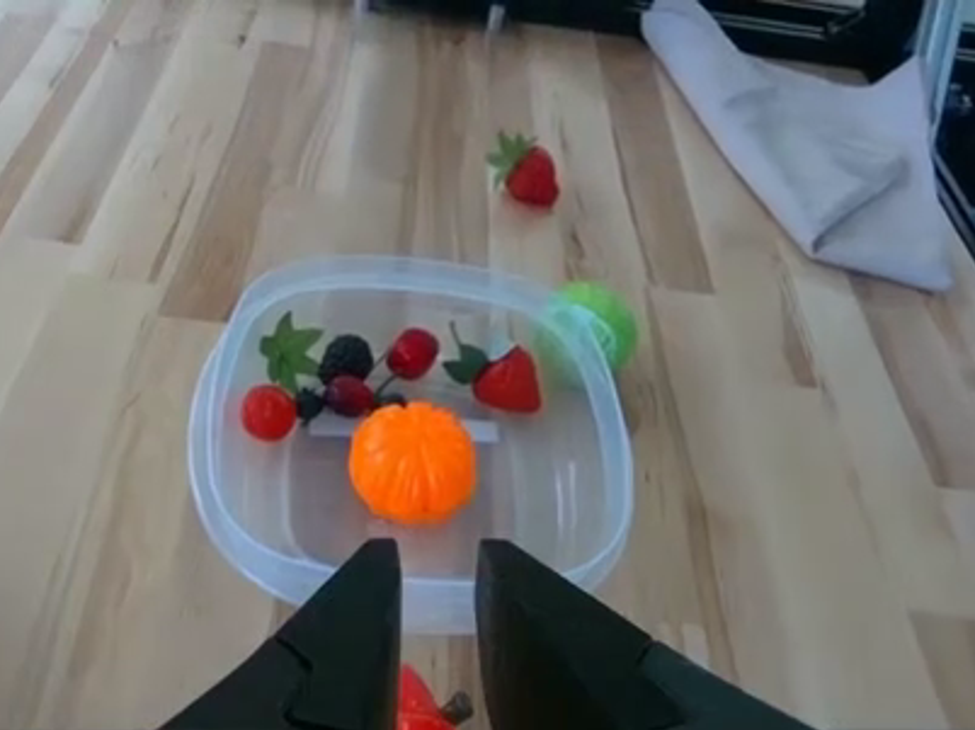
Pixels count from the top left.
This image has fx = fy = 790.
Prompt: Would you say the strawberry at (522, 166) is farther from the viewer than the orange fruit at (413, 449), or closer to the viewer? Format: JSON
Response: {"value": "farther"}

Prompt: If the red fruit at (350, 396) were picked up and set down at the strawberry at (522, 166), which way would it have moved across the image: left or right? Format: JSON
Response: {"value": "right"}

Prompt: Which way across the photo must the small red tomato at (268, 411) be dragged so that it reaches the strawberry at (522, 166)? Answer right or left. Format: JSON
Response: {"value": "right"}

Prompt: To place the small red tomato at (268, 411) at the strawberry at (522, 166), would a person move it down or up in the picture? Format: JSON
Response: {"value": "up"}

